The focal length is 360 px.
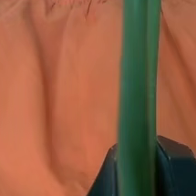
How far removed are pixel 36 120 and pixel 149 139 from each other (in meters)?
0.15

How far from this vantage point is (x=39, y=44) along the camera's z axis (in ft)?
0.79

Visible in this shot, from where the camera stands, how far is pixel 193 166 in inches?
2.82

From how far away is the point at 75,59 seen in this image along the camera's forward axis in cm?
23.1

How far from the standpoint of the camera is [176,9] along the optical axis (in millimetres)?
244

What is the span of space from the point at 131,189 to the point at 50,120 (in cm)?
14.7

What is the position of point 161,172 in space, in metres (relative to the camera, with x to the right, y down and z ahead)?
(0.013, 0.015, 0.072)

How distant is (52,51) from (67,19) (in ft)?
0.09

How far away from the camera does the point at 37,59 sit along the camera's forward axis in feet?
0.75

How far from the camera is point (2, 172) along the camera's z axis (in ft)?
0.68

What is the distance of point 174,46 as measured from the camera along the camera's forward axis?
230mm

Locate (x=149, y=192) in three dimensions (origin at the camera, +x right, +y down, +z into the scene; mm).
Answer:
(11, 19, 72)

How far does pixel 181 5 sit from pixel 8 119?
0.449ft

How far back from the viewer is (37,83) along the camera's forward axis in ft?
0.73

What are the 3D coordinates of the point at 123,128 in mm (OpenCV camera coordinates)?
(6, 7, 78)

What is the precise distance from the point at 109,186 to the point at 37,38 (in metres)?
0.18

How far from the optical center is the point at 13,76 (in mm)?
227

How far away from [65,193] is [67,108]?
0.171ft
